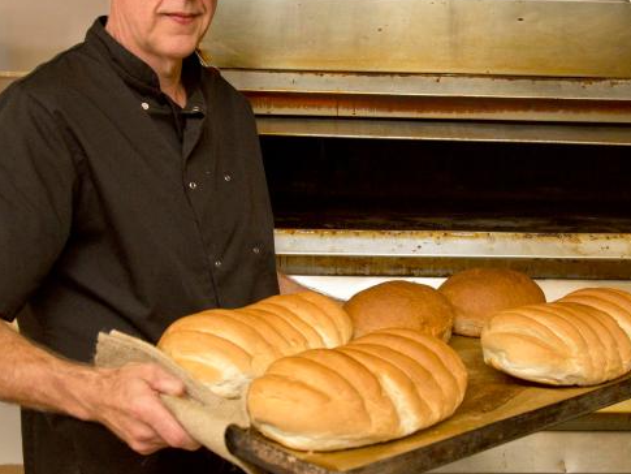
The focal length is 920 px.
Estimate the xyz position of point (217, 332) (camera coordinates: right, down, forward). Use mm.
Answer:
(-135, 133, 1278)

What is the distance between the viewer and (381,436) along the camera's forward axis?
115 centimetres

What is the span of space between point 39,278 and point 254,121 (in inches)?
23.9

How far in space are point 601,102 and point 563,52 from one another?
14 centimetres

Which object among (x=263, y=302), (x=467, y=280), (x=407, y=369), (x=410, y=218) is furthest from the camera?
(x=410, y=218)

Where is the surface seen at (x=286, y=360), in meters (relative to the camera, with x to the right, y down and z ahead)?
(-0.04, 0.16, 1.21)

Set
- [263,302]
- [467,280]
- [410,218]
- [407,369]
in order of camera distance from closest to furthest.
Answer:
1. [407,369]
2. [263,302]
3. [467,280]
4. [410,218]

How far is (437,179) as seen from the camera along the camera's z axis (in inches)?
104

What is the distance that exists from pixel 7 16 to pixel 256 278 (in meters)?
2.76

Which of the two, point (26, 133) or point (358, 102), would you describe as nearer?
point (26, 133)

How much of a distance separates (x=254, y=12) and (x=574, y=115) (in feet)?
2.48

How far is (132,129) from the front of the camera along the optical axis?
151 centimetres

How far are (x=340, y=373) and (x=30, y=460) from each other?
749mm

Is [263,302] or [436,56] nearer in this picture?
[263,302]

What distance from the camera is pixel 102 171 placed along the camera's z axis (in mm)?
1457

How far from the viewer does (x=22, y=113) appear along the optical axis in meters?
1.40

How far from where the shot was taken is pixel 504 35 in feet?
6.83

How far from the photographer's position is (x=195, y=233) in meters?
1.54

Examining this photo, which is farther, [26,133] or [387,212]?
[387,212]

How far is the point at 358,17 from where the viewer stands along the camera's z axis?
2076mm

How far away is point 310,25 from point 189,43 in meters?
0.61

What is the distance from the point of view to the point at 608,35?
2.08 meters

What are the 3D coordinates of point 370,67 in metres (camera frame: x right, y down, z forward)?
(0.12, -0.38, 2.10)
